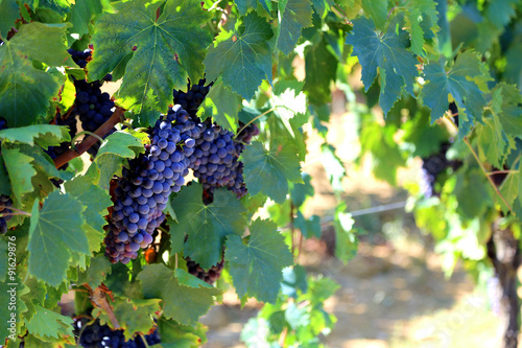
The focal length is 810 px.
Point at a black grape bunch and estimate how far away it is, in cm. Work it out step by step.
Position in the image: (149, 185)
Edge pixels: (114, 262), (185, 112)
Apparent size = √((185 - 114)² + (262 - 112)²) = 166 px
Actual size ≈ 19.4 cm
Depth = focal length × actual size / apparent size = 810 × 19.4 / 166 = 94.7 cm
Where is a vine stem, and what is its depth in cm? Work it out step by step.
Position in the image: (482, 167)
Edge pixels: (448, 115), (515, 215)
Apparent size = √((515 - 448)² + (215 - 115)²) = 120 px
Actual size ≈ 17.6 cm
Depth = focal length × actual size / apparent size = 810 × 17.6 / 120 = 118.8 cm
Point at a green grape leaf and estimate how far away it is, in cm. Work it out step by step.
Position in the image: (384, 59)
Edge pixels: (365, 18), (400, 96)
Apparent size = √((400 - 365)² + (96 - 18)²) = 85 px
Actual size ≈ 10.6 cm
Depth = focal length × actual size / apparent size = 810 × 10.6 / 85 = 101.0 cm
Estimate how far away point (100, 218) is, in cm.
88.9
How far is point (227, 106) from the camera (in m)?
0.98
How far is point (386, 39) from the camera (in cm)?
101.1
